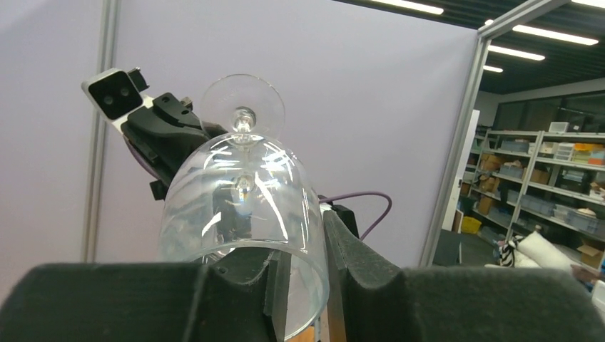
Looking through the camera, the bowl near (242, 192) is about 11.6 cm away.
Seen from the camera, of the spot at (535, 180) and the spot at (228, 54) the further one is the spot at (535, 180).
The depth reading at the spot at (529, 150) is 468.3 cm.
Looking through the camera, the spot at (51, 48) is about 79.0 cm away.
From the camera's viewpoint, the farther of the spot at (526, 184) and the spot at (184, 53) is the spot at (526, 184).
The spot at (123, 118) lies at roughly 31.9 cm from the camera.
